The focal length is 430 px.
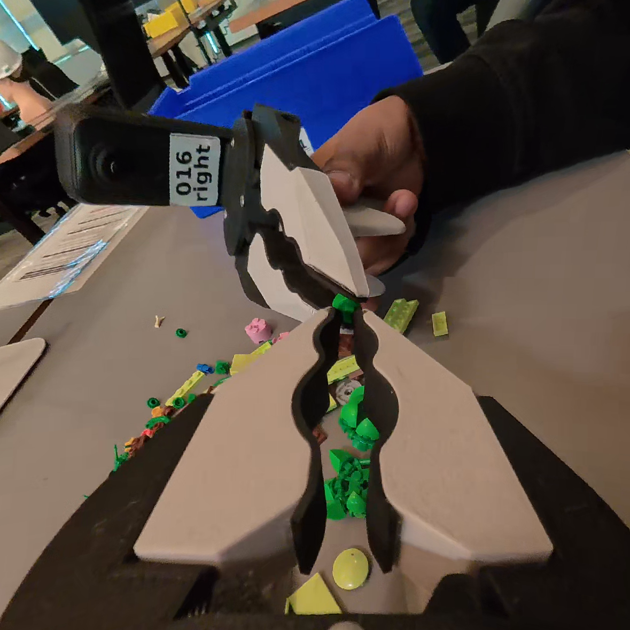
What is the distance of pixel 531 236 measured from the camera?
0.28 meters

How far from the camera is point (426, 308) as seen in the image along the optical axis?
0.27m

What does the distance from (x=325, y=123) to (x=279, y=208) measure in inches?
12.13

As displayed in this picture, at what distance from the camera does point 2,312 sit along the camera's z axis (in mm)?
573

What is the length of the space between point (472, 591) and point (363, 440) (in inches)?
5.55

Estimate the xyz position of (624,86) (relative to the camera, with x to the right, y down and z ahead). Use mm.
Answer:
(208, -150, 283)

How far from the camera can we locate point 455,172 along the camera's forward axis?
0.31m

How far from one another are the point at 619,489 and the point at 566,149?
248 mm

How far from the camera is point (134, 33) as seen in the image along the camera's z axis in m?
2.17

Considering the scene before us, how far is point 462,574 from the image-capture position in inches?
2.31

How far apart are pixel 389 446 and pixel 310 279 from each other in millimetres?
112

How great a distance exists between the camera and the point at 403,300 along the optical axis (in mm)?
270

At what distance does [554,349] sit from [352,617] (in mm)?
198

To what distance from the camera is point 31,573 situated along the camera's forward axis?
0.06m

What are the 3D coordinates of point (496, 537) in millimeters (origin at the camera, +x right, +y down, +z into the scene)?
(28, 35, 61)

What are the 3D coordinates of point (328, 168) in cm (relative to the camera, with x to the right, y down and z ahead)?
(1.0, -7.6, 24.0)

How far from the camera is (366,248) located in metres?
0.25
